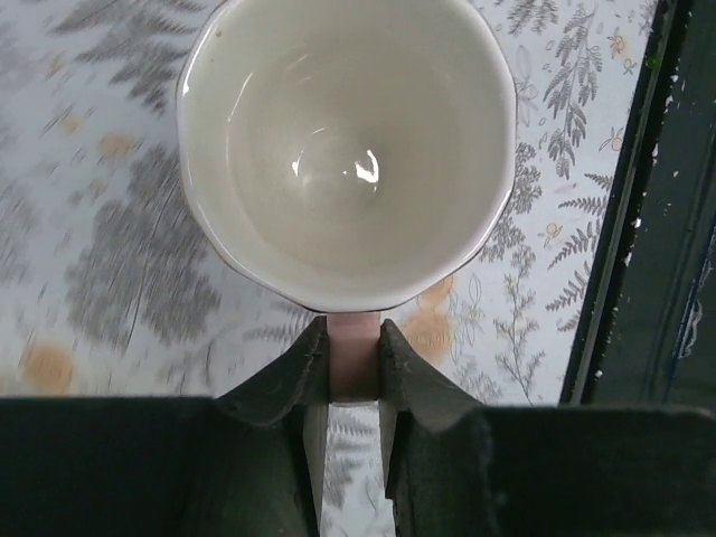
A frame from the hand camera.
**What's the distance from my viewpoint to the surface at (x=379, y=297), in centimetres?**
Close to 11.1 cm.

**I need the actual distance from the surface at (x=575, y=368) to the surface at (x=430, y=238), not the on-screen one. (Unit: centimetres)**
26.1 cm

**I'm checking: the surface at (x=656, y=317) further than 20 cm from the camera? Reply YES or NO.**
YES

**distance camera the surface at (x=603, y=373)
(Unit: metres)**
Depth: 0.323 m.

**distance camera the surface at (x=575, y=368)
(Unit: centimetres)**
That's 32.1 cm.

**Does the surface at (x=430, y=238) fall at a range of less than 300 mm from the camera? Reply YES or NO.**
YES

